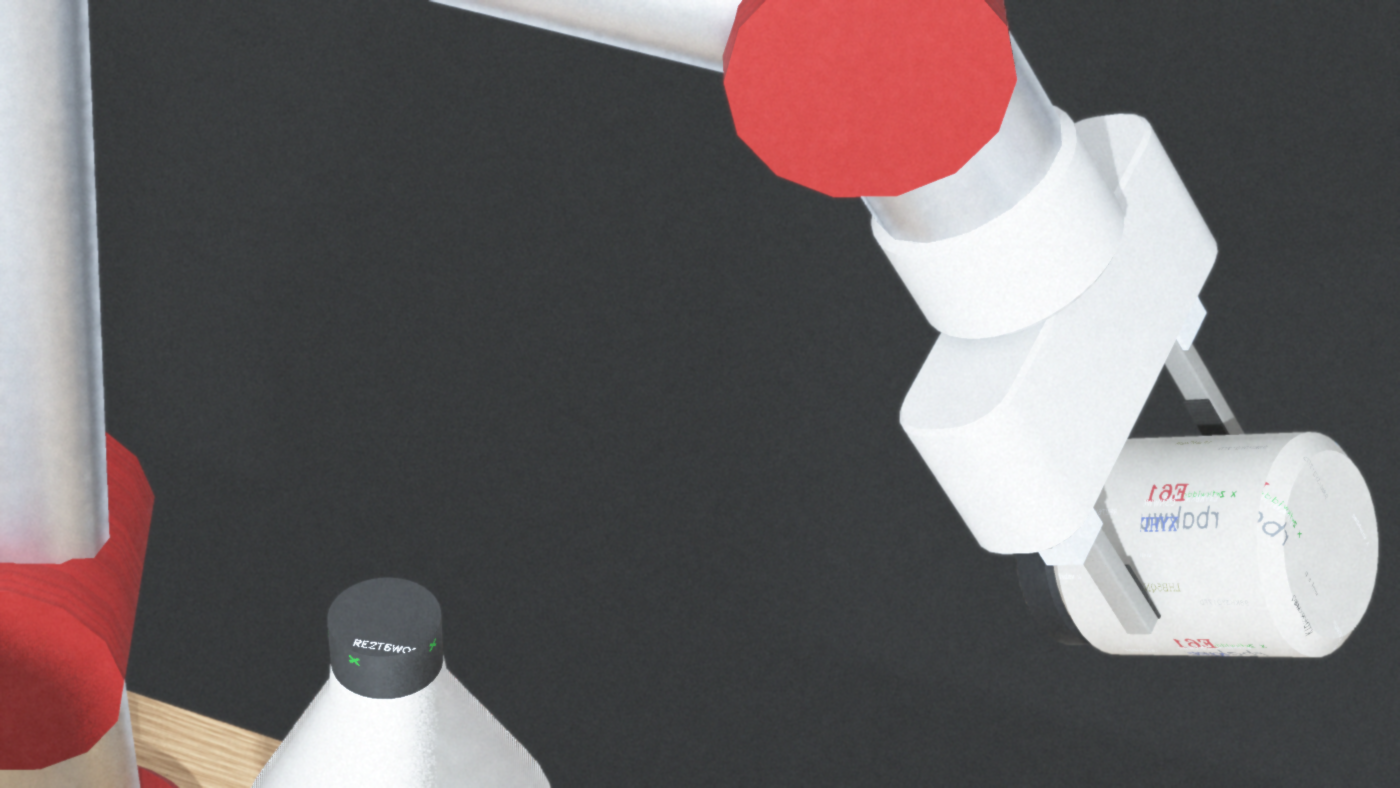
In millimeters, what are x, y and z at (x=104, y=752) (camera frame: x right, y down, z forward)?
(-201, 121, 1085)

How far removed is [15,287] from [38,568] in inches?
4.40

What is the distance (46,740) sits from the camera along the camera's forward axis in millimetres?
1043

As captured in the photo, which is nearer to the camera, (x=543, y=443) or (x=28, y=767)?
(x=28, y=767)

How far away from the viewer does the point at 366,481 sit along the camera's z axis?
2269 millimetres

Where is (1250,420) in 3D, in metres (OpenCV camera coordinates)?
(0.400, 0.019, 2.334)

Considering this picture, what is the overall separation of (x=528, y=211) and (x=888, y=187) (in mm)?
1606

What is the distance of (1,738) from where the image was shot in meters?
1.042

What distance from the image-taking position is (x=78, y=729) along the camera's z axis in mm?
1040

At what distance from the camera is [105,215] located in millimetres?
2504

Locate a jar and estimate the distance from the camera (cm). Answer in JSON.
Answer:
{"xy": [1223, 549], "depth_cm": 101.0}

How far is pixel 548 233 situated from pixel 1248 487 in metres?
1.520

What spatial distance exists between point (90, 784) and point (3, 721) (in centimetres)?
5.9

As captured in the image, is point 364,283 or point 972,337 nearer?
point 972,337

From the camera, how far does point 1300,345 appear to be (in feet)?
7.876

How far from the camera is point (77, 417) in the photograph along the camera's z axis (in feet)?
3.251

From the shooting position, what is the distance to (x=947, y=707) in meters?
2.106

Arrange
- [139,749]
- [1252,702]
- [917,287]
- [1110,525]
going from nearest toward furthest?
[917,287], [1110,525], [139,749], [1252,702]
